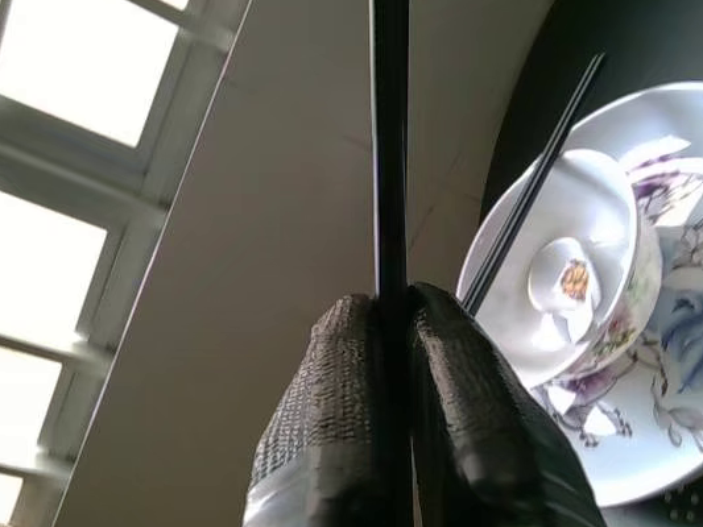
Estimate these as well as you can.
Pixel (x=379, y=115) and pixel (x=289, y=73) differ in depth, and the closer of them is pixel (x=379, y=115).
Pixel (x=491, y=131) is at a depth of 0.533 m.
Taking depth into account, pixel (x=289, y=73) and pixel (x=379, y=115) are 0.428 m apart.
